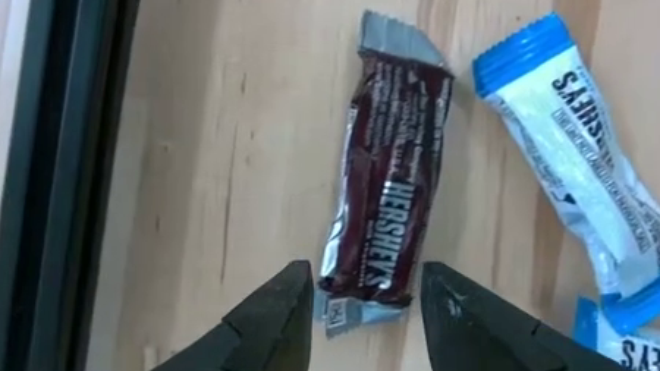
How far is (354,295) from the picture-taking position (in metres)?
0.131

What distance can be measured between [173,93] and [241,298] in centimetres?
6.5

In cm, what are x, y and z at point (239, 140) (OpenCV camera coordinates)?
(-2.7, -1.4, 14.3)

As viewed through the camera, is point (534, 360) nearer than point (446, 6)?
Yes

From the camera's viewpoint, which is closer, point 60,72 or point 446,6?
point 60,72

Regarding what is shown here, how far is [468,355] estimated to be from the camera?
0.255 feet

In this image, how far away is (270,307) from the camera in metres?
0.079

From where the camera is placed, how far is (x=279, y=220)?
143 mm

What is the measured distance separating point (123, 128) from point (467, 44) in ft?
0.349

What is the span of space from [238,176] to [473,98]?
7.5 cm

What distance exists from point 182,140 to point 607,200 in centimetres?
12.0

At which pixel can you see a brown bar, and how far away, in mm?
(386, 235), 133 mm

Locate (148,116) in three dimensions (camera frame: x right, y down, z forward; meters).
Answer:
(-0.054, -0.021, 0.143)

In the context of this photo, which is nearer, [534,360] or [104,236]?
[534,360]

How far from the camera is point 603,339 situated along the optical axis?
0.133 m

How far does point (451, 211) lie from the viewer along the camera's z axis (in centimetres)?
14.4

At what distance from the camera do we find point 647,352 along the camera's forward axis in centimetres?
13.1

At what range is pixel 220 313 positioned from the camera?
0.467 feet
